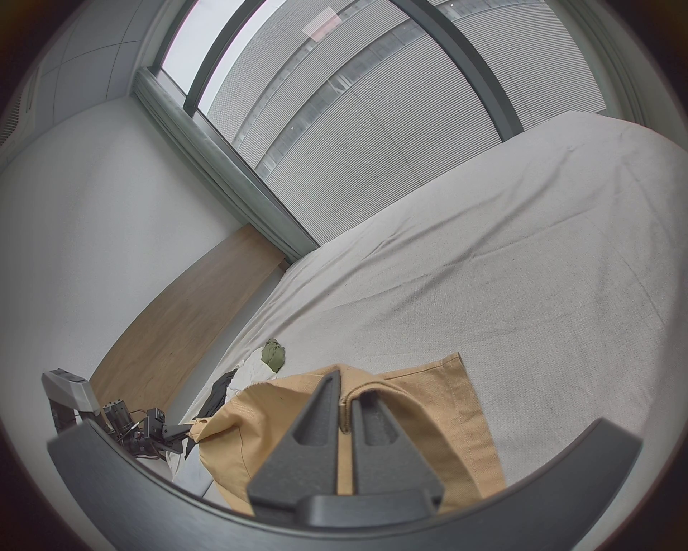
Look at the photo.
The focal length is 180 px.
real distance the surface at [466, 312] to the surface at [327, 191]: 106.4 centimetres
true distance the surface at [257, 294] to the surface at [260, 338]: 57.5 centimetres
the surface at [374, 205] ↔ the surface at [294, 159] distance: 57.7 centimetres
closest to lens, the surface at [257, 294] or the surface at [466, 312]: the surface at [466, 312]
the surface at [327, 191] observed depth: 107.6 centimetres
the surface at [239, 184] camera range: 103.8 centimetres
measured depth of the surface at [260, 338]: 66.3 centimetres
